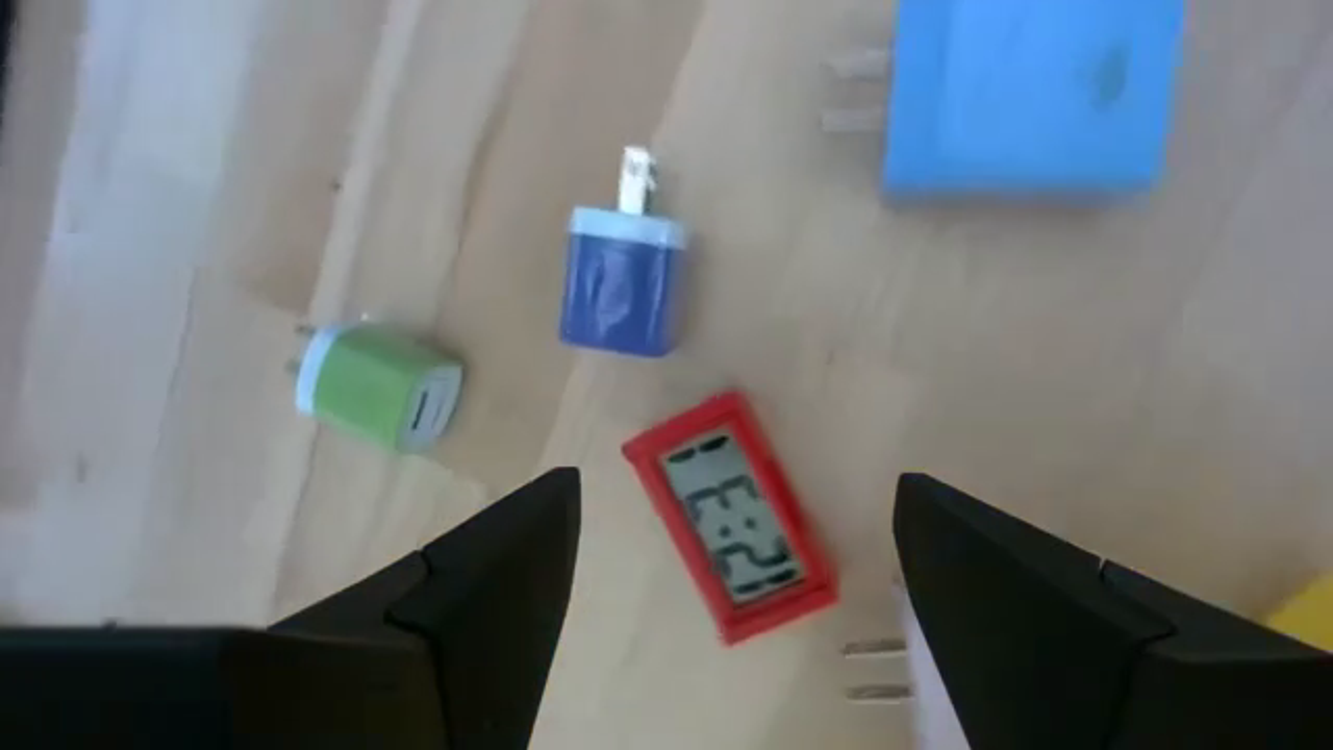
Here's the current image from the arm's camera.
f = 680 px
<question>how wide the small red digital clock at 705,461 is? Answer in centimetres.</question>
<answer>3.5 cm</answer>
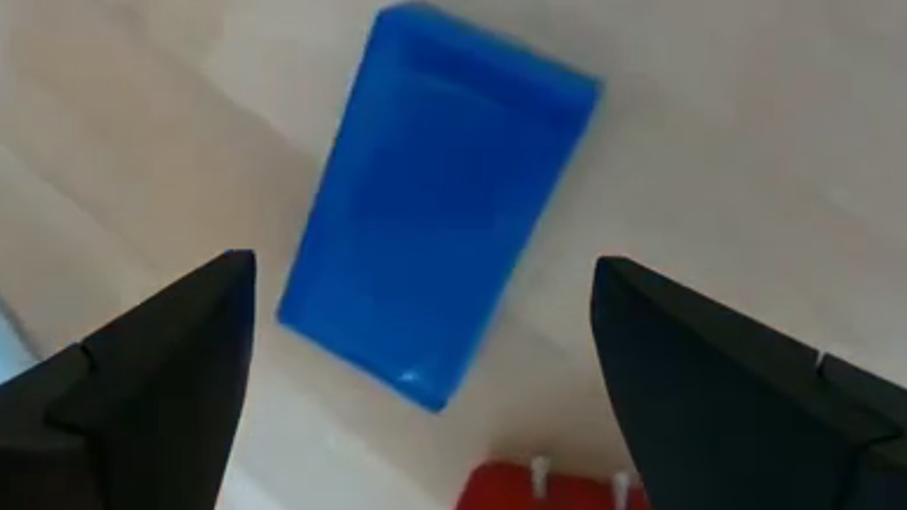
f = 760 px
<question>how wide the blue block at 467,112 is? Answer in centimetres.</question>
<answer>3.4 cm</answer>
